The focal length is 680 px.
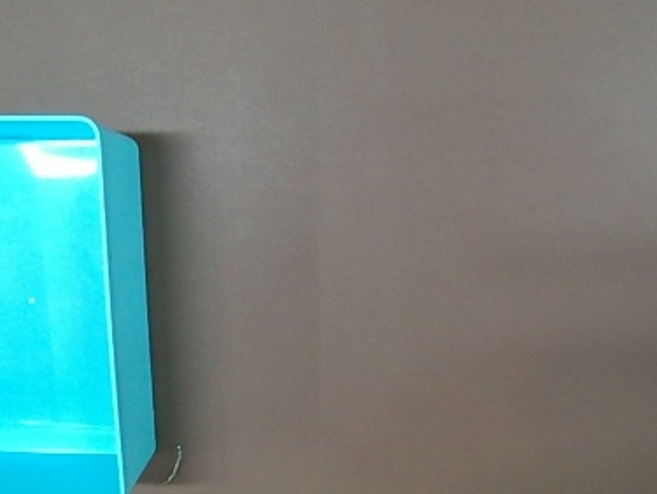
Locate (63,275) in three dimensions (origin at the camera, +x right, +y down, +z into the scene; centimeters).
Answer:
(-24.5, 2.8, 65.0)

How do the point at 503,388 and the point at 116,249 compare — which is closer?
the point at 116,249

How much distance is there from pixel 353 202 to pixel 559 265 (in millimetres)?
195

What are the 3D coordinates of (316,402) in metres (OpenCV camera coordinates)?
(-0.012, 0.147, 0.636)

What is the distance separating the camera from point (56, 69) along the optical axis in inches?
24.92

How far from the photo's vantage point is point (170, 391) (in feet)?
2.13

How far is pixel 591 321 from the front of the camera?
0.60 metres

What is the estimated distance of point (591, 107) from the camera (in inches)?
23.10

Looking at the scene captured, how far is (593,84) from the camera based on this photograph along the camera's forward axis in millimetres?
585

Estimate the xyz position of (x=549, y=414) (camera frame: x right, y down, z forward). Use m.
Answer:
(0.207, 0.157, 0.613)

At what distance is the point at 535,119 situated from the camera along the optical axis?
0.59m

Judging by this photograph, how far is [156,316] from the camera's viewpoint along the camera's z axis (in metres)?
0.65

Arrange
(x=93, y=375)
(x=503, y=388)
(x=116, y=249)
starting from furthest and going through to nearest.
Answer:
(x=93, y=375)
(x=503, y=388)
(x=116, y=249)

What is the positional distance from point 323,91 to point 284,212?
11.1 cm

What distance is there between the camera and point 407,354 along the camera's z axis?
623 mm

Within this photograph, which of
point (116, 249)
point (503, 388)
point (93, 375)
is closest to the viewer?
point (116, 249)

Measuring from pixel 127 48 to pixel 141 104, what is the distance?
48 millimetres

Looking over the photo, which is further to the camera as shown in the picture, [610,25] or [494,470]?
[494,470]

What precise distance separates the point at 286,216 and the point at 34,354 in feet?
0.91

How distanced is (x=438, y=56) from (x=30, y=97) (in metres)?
0.36

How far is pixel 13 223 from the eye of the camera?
0.65m

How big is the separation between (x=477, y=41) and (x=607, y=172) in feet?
0.53

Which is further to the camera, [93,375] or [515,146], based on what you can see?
[93,375]
